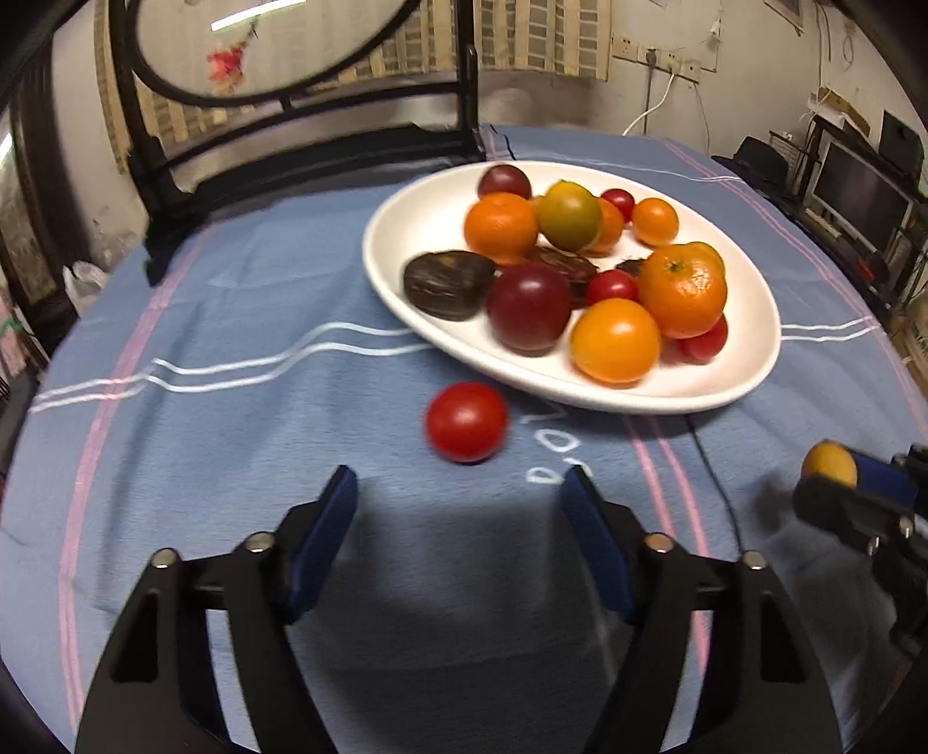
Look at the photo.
Can you tell me whether the cloth or the white plate is closer to the camera?
A. the cloth
B. the white plate
A.

Determine the physical width of the red tomato at 468,417.
A. 15 mm
B. 30 mm
C. 7 mm
D. 4 mm
B.

So how far away from us is the red tomato at 468,417 in this picture?
A. 124 mm
B. 247 mm
C. 491 mm
A.

